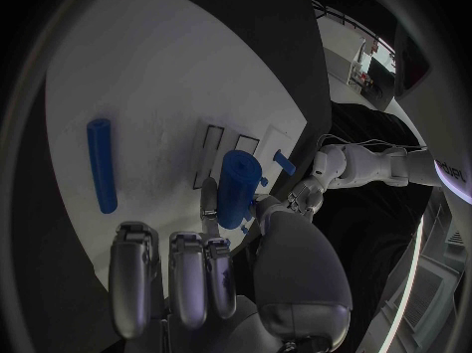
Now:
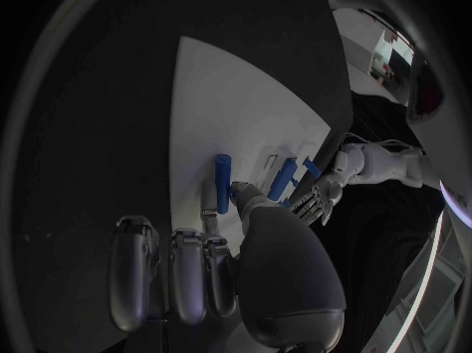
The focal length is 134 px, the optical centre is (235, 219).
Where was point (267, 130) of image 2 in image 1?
[204, 87]
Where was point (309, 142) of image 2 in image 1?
[279, 131]
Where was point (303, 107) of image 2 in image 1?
[265, 71]
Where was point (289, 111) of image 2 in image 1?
[241, 68]
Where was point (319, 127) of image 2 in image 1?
[292, 113]
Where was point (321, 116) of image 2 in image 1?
[293, 98]
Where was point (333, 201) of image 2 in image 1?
[312, 209]
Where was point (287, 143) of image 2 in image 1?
[245, 120]
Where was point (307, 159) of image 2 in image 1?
[279, 153]
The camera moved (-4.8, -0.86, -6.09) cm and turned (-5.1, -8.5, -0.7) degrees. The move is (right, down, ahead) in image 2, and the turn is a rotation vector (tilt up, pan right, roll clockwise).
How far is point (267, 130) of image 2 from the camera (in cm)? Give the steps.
Match in image 1: (204, 87)
Lens distortion: too large to triangulate
Depth by eye ~ 14.1 cm
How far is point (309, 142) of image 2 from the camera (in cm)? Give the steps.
Match in image 1: (279, 131)
Lens distortion: too large to triangulate
Depth by eye ~ 23.6 cm
